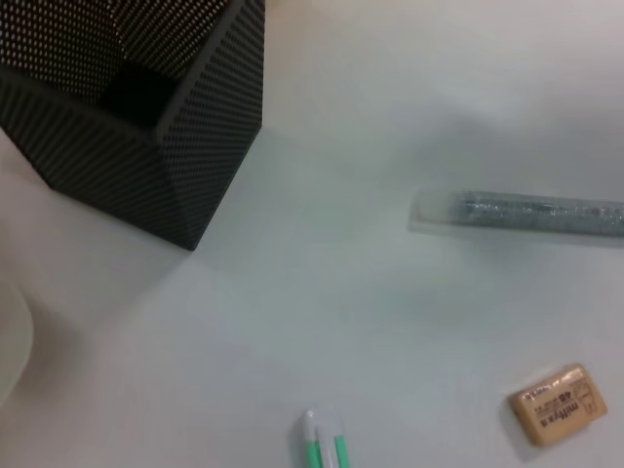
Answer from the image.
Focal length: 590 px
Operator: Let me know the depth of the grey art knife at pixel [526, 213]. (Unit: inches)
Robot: Approximately 10.4 inches.
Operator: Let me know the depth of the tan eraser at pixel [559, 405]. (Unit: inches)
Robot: Approximately 9.4 inches.
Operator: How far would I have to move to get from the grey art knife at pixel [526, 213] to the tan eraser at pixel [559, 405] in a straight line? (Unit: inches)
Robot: Approximately 3.2 inches.
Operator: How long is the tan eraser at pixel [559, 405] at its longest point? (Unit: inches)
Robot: Approximately 1.4 inches.
